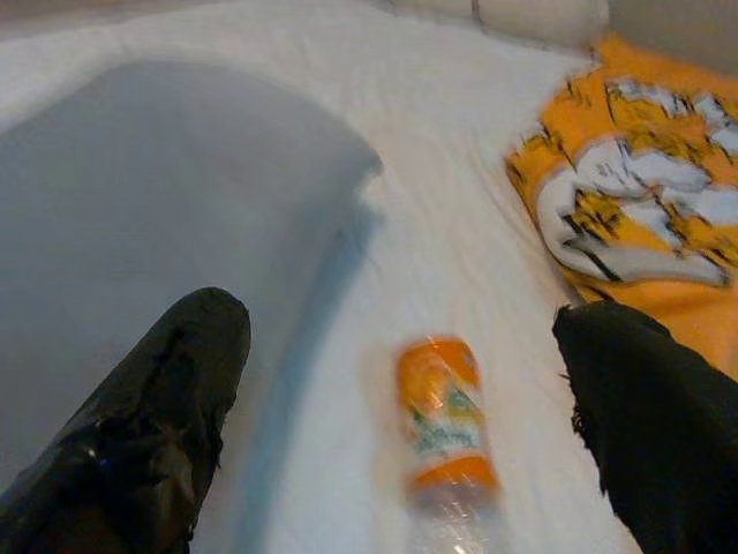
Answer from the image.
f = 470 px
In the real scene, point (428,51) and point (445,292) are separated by 60.0 cm, point to point.
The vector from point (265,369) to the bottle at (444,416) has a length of 10.6 cm.
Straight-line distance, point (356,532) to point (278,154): 23.4 cm.
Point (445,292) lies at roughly 40.7 cm from the camera.
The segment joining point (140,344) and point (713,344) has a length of 32.9 cm.
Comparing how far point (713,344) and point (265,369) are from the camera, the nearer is point (265,369).
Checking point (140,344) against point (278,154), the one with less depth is point (140,344).
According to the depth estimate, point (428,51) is 83.6 cm from the camera.
